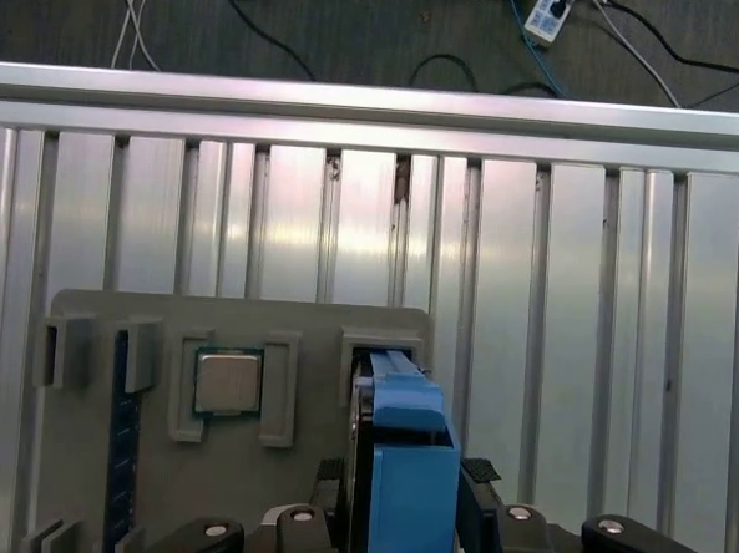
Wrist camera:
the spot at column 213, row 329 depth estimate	10.3 inches
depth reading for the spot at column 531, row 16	44.9 inches
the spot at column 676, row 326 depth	11.0 inches
